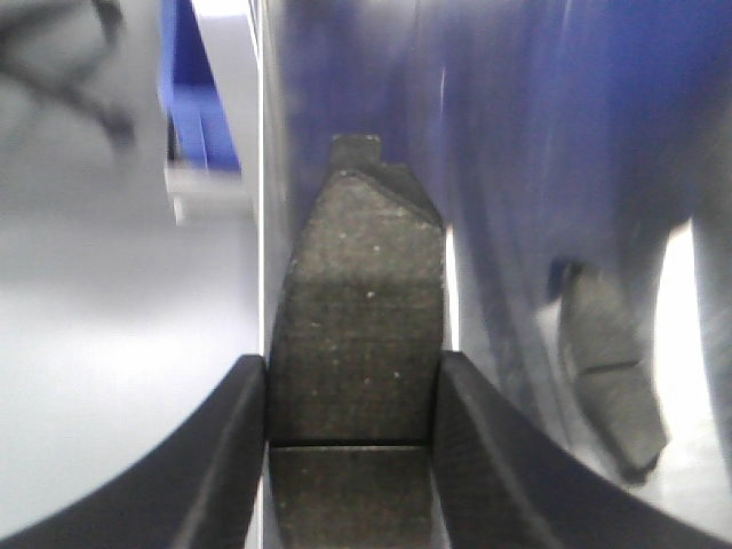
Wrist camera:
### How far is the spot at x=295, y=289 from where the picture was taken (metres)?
0.110 m

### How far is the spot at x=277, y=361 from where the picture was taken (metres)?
0.111 m

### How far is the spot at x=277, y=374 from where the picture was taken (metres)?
0.112 m

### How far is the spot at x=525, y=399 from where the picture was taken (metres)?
0.290 m

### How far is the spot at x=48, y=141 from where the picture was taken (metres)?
1.272 m

